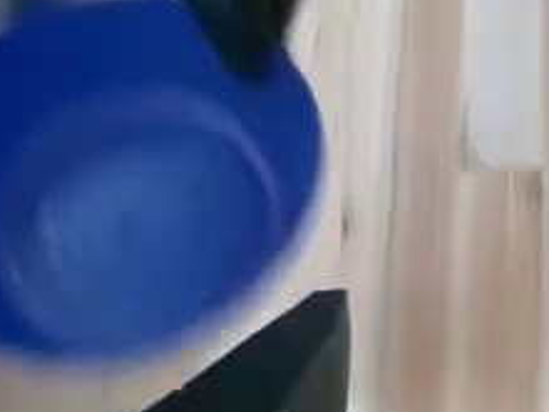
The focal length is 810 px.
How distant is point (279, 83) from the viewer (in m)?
0.252

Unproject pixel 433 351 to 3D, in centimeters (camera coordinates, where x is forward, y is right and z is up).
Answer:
(39.3, 7.9, -7.2)

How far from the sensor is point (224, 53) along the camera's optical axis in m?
0.240

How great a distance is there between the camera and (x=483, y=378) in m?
0.378

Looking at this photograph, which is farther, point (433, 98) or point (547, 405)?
point (433, 98)

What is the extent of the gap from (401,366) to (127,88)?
202 millimetres

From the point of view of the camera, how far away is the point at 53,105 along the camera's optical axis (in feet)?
0.914

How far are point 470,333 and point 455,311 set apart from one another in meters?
0.014

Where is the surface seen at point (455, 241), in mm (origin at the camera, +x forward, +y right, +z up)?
(407, 94, -19)

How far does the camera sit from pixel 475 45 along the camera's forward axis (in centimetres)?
44.2

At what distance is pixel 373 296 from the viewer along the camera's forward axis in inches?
16.38

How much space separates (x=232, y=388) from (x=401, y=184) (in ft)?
1.191

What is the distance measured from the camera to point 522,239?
393mm

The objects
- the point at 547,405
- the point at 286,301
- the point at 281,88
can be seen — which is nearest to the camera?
the point at 281,88

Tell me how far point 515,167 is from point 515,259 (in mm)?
50

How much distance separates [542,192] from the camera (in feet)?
1.303

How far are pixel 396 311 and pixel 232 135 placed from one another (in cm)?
17.8

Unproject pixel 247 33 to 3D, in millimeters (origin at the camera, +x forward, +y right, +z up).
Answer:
(232, -7, 49)

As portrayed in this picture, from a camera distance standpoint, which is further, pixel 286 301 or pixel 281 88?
pixel 286 301

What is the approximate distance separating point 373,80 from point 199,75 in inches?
8.49

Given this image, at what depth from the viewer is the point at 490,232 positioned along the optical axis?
1.317ft

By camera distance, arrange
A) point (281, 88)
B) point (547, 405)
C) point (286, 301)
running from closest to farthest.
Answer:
point (281, 88) → point (547, 405) → point (286, 301)
